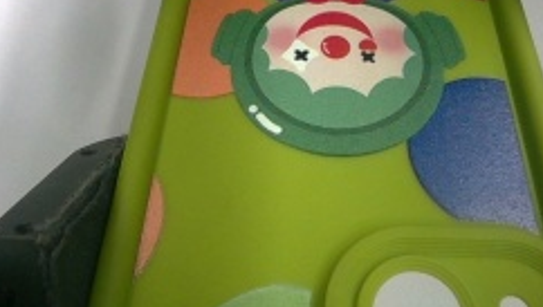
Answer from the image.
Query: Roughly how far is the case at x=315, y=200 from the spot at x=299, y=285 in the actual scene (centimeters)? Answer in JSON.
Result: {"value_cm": 1.3}
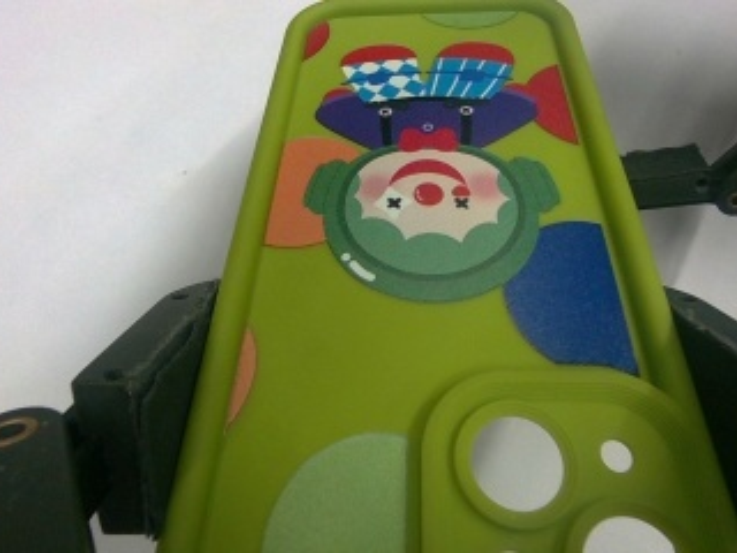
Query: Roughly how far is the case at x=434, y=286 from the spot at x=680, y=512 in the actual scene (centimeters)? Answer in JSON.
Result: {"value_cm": 4.5}
